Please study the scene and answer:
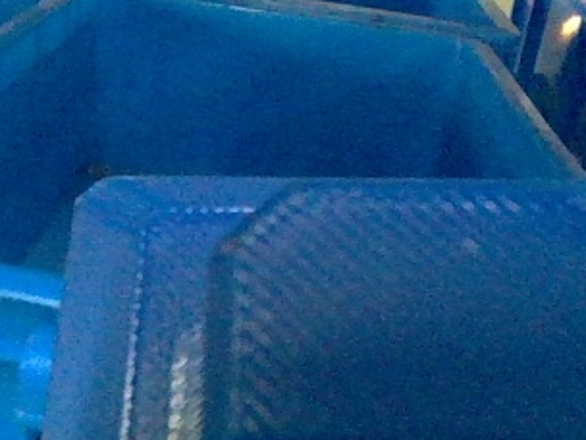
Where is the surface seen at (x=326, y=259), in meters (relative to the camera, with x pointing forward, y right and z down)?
(0.085, 0.004, 0.004)

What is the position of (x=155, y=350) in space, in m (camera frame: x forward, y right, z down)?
(0.080, -0.014, 0.013)

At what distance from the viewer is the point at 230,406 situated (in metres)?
0.07

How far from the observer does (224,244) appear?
0.09m

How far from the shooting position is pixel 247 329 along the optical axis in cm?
7.8

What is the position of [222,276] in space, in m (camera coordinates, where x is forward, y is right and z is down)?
(0.083, -0.008, 0.006)

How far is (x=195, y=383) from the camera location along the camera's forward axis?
0.08m

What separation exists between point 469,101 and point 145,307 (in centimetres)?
51.6

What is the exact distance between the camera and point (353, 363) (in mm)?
78

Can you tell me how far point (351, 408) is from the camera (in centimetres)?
7.5

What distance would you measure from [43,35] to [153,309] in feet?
1.50

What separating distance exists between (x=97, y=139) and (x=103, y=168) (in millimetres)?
27

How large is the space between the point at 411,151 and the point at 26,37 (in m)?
0.32

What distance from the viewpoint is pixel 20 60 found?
18.16 inches

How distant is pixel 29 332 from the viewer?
0.762 ft

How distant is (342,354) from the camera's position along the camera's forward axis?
7.8 cm
